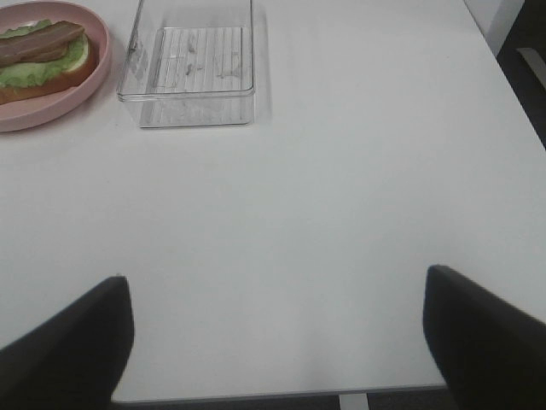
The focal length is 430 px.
Operator: Say the move that gets the fingers lined up with the bread slice. (Unit: centimeters)
Robot: Translate 21.0 centimetres to the left and 1.9 centimetres up.
Operator: What's the forward offset of the bread slice from the fingertips along the tool axis? (Unit: centimeters)
Robot: Close to 38.5 centimetres.
